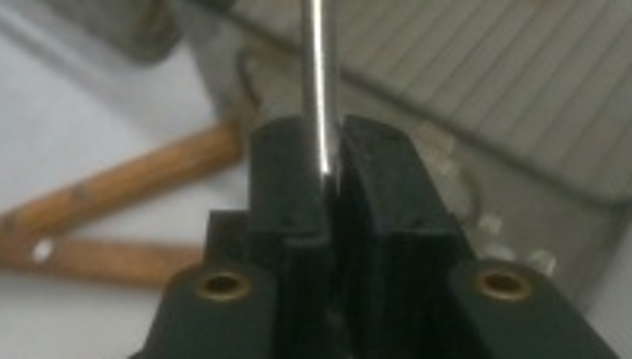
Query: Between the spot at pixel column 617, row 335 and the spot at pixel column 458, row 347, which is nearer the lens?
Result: The spot at pixel column 458, row 347
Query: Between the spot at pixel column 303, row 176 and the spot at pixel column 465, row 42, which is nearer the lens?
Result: The spot at pixel column 303, row 176
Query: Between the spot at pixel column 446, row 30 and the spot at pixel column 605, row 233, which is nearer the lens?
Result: The spot at pixel column 605, row 233
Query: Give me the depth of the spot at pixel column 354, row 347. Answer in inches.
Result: About 3.2 inches
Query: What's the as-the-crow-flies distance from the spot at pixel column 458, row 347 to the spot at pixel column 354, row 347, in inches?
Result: About 0.7 inches
